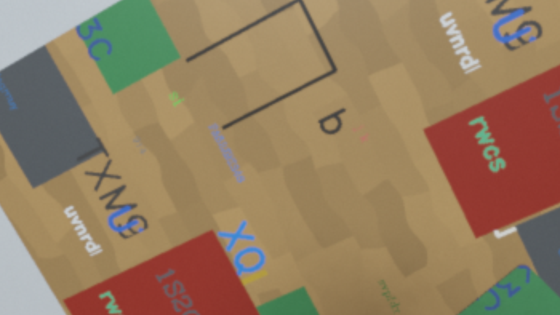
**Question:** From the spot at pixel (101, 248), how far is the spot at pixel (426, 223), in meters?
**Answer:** The direct distance between the spot at pixel (101, 248) and the spot at pixel (426, 223) works out to 0.14m.

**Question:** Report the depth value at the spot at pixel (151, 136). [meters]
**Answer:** The depth at the spot at pixel (151, 136) is 0.29m.

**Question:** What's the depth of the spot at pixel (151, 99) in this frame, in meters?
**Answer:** The depth at the spot at pixel (151, 99) is 0.29m.

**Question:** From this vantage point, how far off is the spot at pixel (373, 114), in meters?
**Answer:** The range from the camera to the spot at pixel (373, 114) is 0.28m.

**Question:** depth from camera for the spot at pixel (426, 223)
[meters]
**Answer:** Seen from the camera, the spot at pixel (426, 223) lies at a depth of 0.29m.

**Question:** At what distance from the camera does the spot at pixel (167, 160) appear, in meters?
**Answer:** The range from the camera to the spot at pixel (167, 160) is 0.29m.

